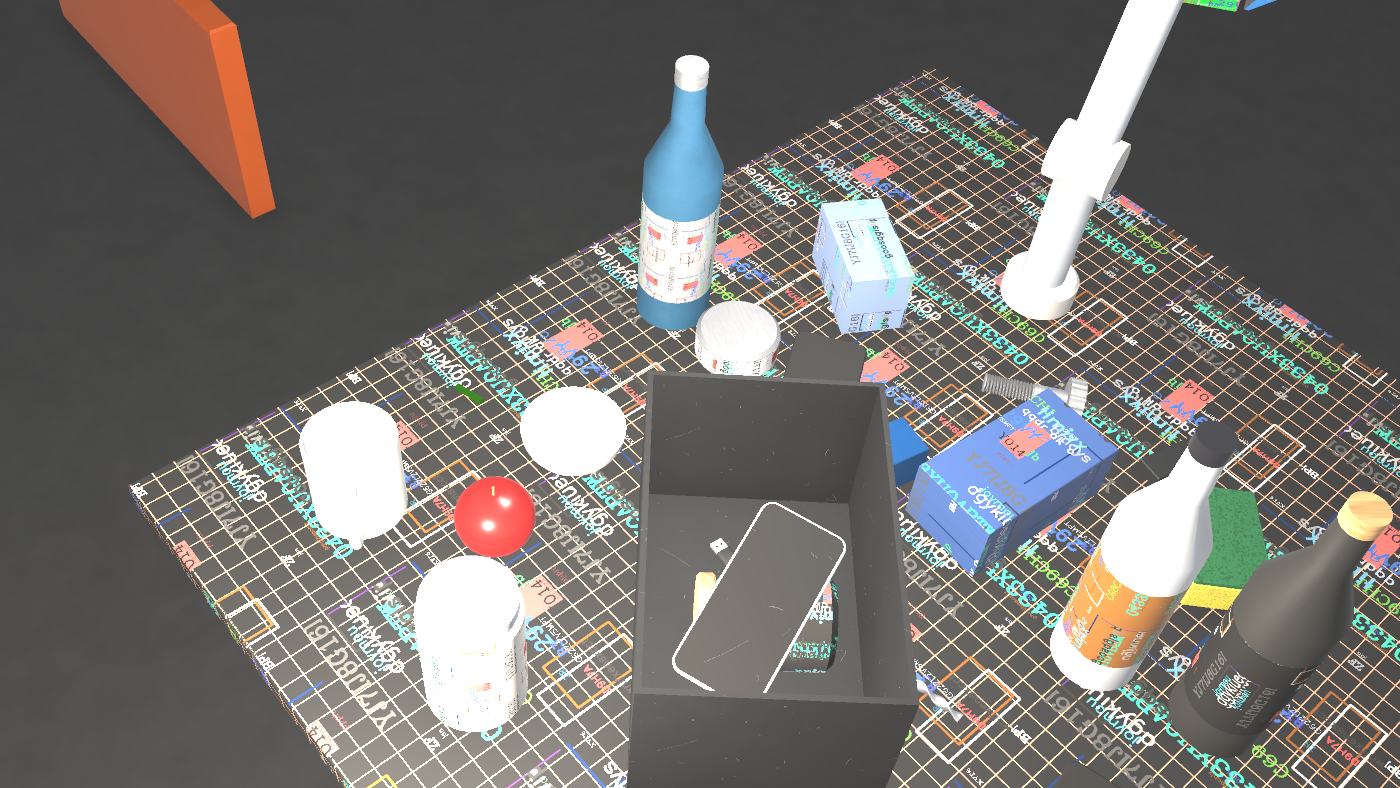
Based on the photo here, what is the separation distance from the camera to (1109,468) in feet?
4.19

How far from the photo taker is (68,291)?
2.22m

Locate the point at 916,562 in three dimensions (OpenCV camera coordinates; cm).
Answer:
(19.7, 15.3, 124.1)

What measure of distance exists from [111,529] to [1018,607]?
4.357ft

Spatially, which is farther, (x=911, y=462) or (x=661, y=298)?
(x=661, y=298)

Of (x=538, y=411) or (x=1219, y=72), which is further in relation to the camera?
(x=1219, y=72)

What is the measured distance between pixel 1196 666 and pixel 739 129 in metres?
1.71

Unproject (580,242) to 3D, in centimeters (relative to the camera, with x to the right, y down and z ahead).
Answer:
(-20.9, -26.5, 238.7)

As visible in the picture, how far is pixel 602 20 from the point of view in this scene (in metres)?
2.82

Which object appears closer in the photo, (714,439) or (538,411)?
(714,439)

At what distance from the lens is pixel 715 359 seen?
4.430ft

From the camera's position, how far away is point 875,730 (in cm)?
98.6

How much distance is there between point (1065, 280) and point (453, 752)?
797 millimetres

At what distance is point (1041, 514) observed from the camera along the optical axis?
1.24 meters

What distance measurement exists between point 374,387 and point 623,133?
1.36 metres

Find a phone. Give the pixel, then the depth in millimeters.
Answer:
(760, 603), 1091 millimeters

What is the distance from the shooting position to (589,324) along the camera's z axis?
4.607 feet

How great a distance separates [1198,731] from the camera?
112.5 cm

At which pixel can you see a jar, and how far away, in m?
(472, 643), 0.998 m
